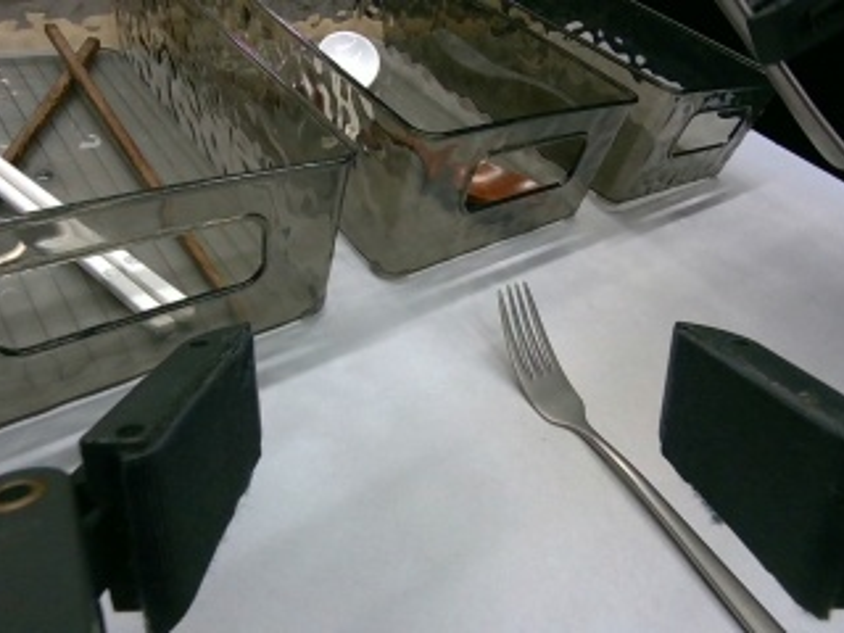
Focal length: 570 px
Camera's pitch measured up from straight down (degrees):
47 degrees
